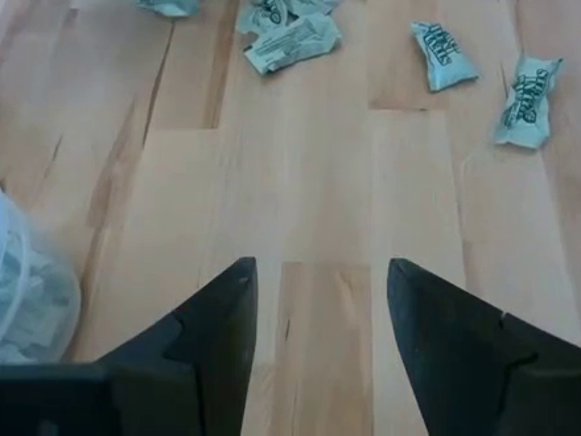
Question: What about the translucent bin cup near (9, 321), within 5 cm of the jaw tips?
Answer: no

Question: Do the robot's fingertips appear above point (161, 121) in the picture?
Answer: No.

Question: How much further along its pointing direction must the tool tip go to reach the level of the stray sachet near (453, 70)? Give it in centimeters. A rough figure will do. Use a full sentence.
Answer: The approach-axis offset between the TCP and the stray sachet near (453, 70) is 16 cm.

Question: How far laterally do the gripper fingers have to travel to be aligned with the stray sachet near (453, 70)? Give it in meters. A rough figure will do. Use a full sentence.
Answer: To be in line with the stray sachet near (453, 70), the fingertips should slide 0.09 m to the right.

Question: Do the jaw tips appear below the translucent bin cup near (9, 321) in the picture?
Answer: No.

